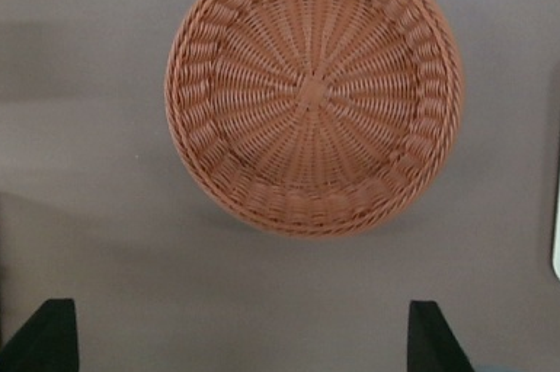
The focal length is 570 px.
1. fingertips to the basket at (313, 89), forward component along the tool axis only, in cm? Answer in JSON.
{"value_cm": 44.5}
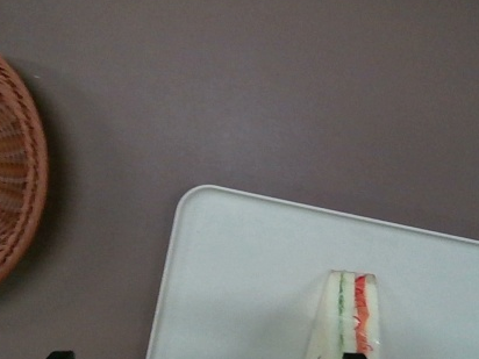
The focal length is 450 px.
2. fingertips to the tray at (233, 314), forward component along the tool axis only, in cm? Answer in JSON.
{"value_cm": 30.2}
